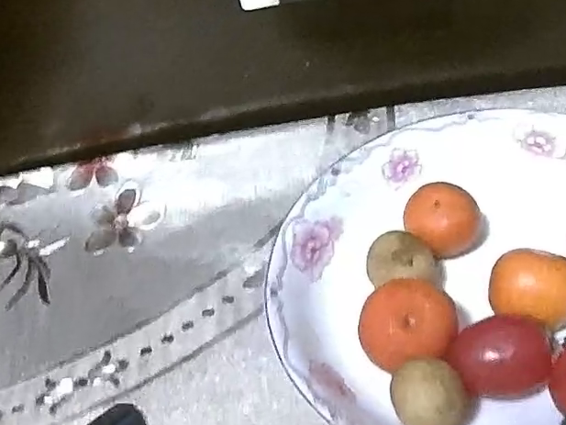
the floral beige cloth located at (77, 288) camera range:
12 inches
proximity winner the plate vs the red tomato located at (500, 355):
the red tomato
